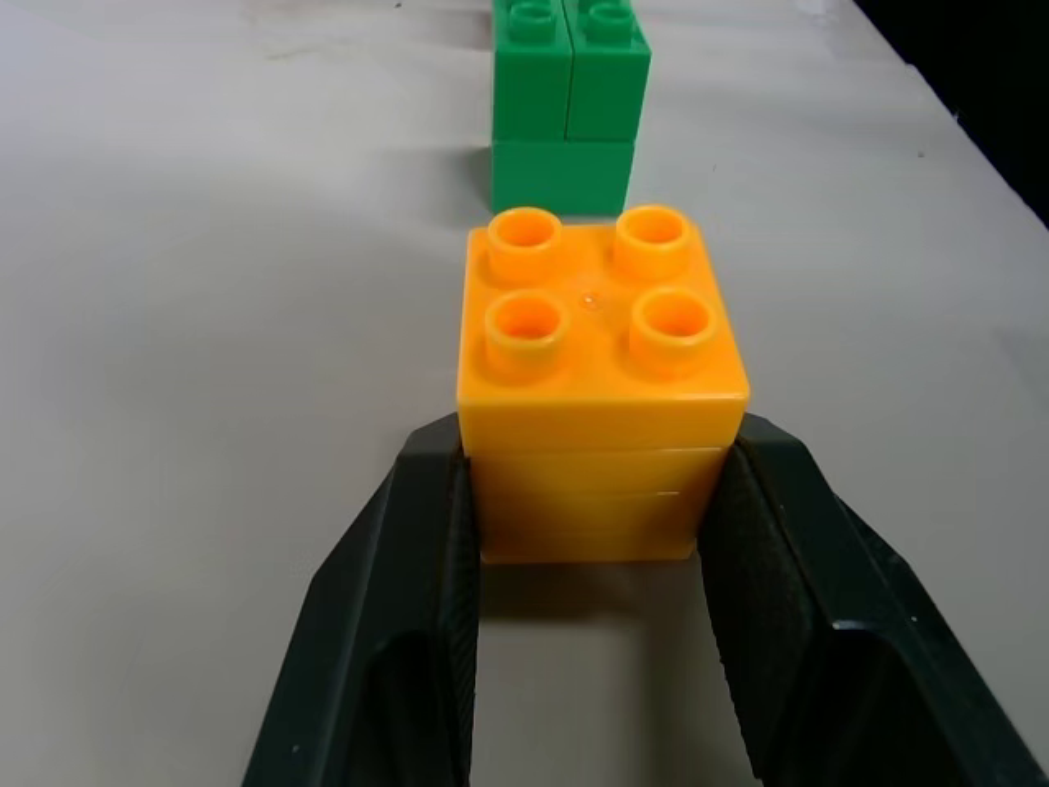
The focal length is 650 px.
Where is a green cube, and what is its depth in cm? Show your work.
Location: (530, 28)
Opposite edges: (494, 69), (571, 70)
Size in the image = √((571 − 494)² + (70 − 69)²) = 77 px
Physical size ≈ 1.4 cm
Depth = focal length × physical size / size in the image = 650 × 1.4 / 77 = 11.8 cm
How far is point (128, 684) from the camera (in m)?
0.08
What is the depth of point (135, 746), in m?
0.07
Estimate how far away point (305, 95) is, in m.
0.18
